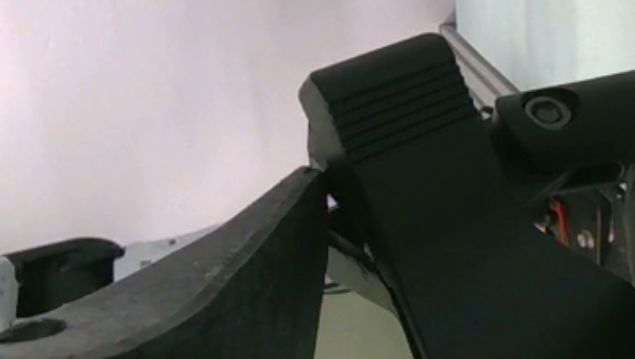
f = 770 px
[INFO] estimated depth of the point at (440, 191) (cm): 12.9
[INFO] depth of the point at (255, 42) (cm): 85.5
[INFO] the point at (440, 191) to the point at (212, 126) dist (cm): 78.0
[INFO] measured depth of the point at (212, 126) (cm): 89.5
[INFO] range the point at (384, 275) to the point at (24, 65) (cm): 77.1
[INFO] real distance the point at (614, 209) to the point at (95, 27) (cm): 55.2
[INFO] sensor-to-point at (24, 65) distance (cm): 83.2
